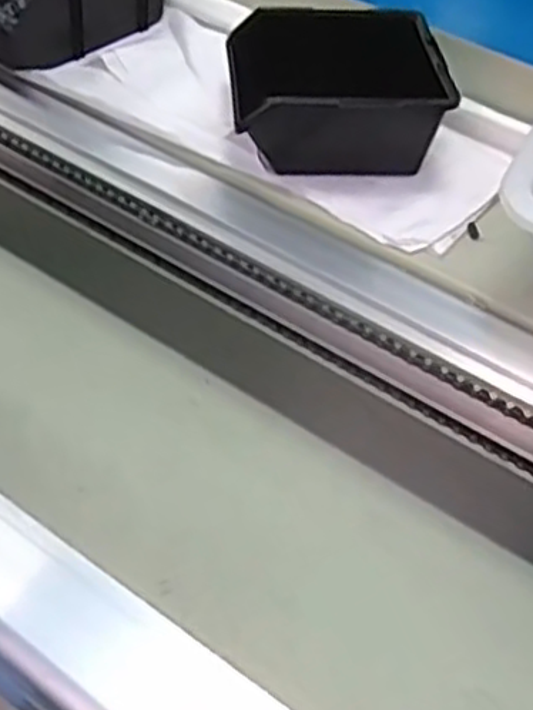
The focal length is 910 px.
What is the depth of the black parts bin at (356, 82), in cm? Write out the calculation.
Opposite edges: (230, 90), (458, 90)
True span ≈ 14.9 cm
Span in the image = 458 - 230 = 228 px
Depth = focal length × true span / span in the image = 910 × 14.9 / 228 = 59.5 cm
